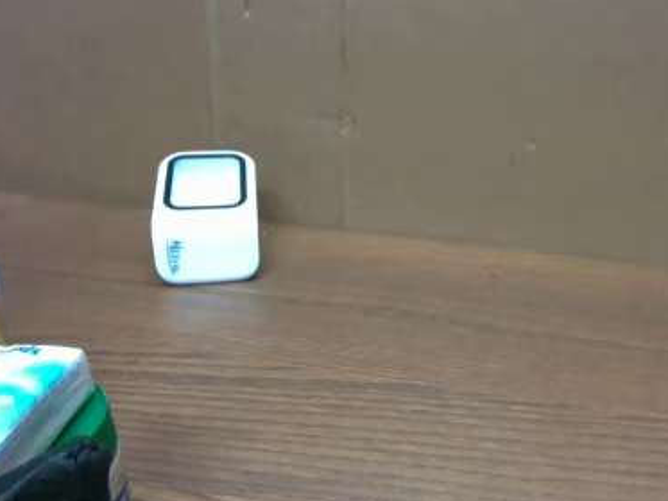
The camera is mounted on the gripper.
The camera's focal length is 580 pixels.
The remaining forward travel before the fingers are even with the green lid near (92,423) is 11.9 cm.
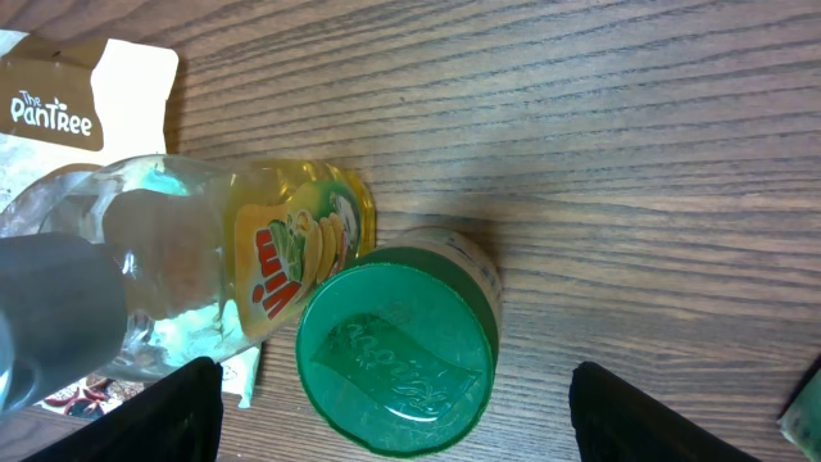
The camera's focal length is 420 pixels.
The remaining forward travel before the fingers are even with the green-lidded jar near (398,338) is 3.3 cm.
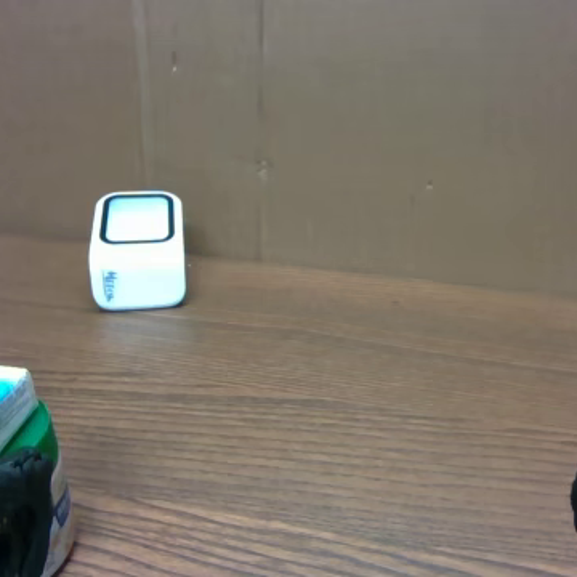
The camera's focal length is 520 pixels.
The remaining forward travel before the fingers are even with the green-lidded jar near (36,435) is 11.9 cm.
